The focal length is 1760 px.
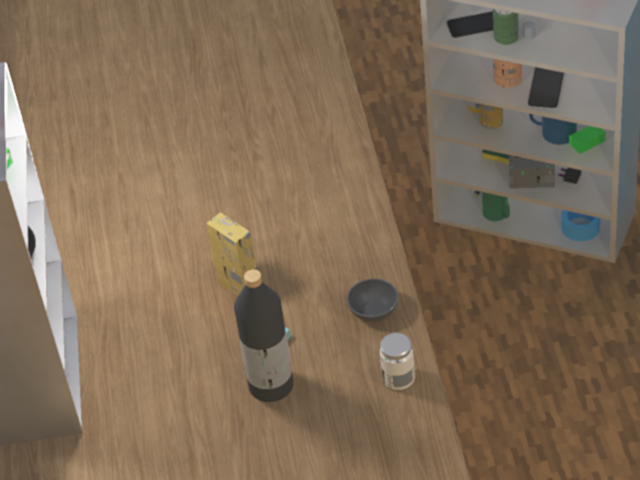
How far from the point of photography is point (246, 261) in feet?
11.493

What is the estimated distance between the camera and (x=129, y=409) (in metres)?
3.407

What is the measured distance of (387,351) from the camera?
3315 millimetres

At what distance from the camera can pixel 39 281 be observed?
3192 millimetres

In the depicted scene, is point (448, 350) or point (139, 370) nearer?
point (139, 370)

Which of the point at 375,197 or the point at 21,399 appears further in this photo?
the point at 375,197

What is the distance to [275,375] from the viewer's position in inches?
131.36

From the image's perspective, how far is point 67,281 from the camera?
351.2cm

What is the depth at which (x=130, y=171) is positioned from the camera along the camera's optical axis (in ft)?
12.712

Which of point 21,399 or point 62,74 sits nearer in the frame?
point 21,399

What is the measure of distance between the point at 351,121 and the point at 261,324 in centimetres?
83.1

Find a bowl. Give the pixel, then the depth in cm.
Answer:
(372, 299), 354.1 cm

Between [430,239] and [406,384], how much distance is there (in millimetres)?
1561

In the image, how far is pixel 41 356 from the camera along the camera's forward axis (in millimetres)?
3208

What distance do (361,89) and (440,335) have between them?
1020mm

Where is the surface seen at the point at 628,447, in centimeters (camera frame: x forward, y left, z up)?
(434.7, -76.0, -51.1)

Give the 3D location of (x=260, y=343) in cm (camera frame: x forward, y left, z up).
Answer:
(326.5, 11.0, -19.1)

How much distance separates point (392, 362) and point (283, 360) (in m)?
0.205

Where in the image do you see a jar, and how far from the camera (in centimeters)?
(397, 361), 331.8 centimeters
